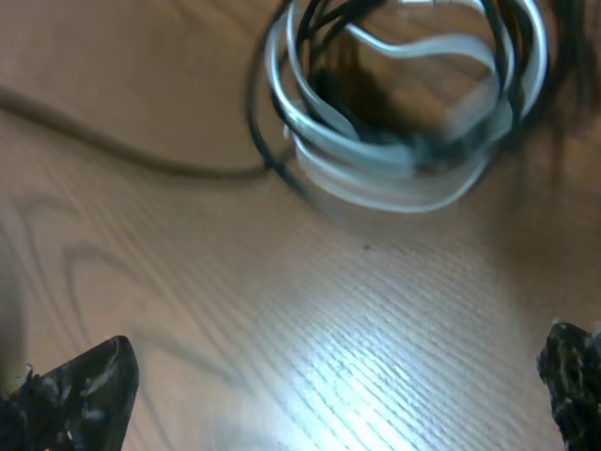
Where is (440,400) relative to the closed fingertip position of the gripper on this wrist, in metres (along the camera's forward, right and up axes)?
(0.091, 0.059, -0.048)

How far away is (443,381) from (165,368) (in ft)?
0.600

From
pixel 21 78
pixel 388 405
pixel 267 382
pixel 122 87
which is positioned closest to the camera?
pixel 388 405

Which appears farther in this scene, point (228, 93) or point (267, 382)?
point (228, 93)

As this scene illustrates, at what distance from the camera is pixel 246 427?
239 millimetres

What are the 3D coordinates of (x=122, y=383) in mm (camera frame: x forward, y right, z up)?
(94, -40, -35)

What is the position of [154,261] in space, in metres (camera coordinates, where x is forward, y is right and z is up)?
(0.297, -0.103, -0.025)

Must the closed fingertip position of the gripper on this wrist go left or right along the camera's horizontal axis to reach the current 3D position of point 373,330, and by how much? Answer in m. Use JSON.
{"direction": "right", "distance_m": 0.032}

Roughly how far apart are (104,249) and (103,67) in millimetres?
162

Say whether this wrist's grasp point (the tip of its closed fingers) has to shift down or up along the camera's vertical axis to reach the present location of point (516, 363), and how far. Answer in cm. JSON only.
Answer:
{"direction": "down", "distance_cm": 2.7}

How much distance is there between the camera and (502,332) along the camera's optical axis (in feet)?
0.579

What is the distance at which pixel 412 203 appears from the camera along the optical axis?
20.6cm

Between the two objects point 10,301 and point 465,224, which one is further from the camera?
point 10,301

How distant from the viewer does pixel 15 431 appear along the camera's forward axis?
0.215 feet

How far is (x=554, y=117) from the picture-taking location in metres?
0.177

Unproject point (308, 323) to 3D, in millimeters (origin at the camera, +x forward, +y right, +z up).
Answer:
(227, 5, -55)

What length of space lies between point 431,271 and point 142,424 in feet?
0.730

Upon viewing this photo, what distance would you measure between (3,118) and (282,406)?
42.7 centimetres

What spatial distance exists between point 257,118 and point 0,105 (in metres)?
0.348

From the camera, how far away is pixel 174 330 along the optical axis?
278mm

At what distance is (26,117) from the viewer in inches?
16.51

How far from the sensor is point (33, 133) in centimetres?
40.8

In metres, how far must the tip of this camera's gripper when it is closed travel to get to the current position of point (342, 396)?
0.130

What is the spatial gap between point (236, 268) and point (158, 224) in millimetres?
80

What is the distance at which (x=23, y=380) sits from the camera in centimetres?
36.2

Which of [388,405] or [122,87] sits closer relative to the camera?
[388,405]

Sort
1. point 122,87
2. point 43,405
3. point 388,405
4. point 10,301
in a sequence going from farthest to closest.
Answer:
point 10,301 > point 122,87 > point 388,405 > point 43,405
